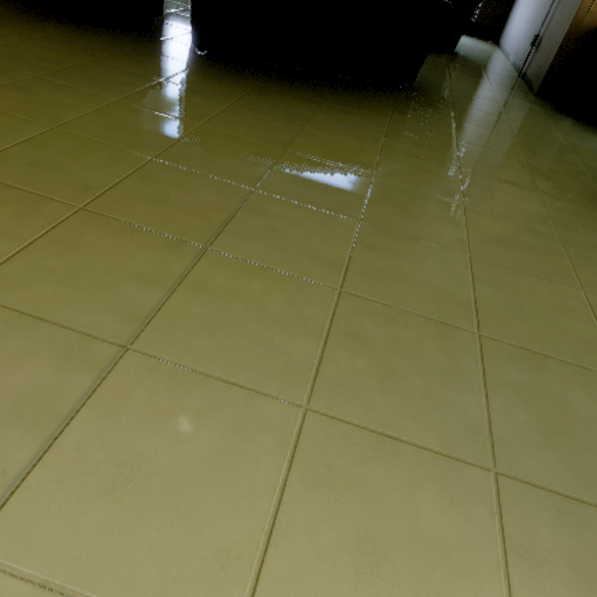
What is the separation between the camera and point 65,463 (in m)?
0.98

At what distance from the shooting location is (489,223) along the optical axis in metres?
2.14

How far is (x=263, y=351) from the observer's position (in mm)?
1288

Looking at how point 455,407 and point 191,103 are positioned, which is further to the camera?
point 191,103

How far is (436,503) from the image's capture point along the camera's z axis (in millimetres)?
1058

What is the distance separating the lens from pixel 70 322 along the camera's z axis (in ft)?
4.06

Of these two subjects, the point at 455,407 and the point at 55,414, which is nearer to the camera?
the point at 55,414

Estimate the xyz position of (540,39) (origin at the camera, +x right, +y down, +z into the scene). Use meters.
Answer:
(3.06, -3.29, 5.08)

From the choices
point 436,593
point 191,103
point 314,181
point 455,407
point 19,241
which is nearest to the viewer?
point 436,593

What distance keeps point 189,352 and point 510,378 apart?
979 millimetres

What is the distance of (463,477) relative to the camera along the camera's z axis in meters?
1.12

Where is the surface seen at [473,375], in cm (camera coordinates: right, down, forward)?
(54, 23, 137)

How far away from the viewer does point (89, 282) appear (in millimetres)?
1356

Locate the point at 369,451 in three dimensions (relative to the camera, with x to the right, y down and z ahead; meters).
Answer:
(0.18, 0.37, 1.12)

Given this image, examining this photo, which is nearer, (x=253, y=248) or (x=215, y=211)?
(x=253, y=248)

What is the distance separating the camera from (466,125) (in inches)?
131

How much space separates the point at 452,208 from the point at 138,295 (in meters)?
1.58

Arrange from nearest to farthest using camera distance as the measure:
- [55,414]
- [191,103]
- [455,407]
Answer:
[55,414], [455,407], [191,103]

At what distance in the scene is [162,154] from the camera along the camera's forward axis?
2032 millimetres

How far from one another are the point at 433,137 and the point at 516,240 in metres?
1.24

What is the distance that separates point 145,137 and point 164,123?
21 centimetres

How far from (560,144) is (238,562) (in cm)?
386

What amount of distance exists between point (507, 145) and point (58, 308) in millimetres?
3154
